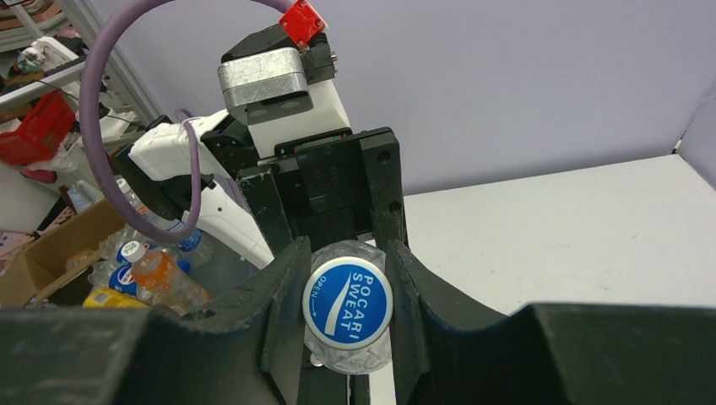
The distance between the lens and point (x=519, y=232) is 28.6 inches.
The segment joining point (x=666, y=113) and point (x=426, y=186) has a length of 19.5 inches.
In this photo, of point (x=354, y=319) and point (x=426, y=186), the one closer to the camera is point (x=354, y=319).
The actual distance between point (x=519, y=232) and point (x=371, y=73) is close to 16.6 inches.
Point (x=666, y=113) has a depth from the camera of 28.5 inches.
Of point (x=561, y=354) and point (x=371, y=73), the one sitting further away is point (x=371, y=73).
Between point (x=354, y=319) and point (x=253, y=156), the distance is 9.9 inches.
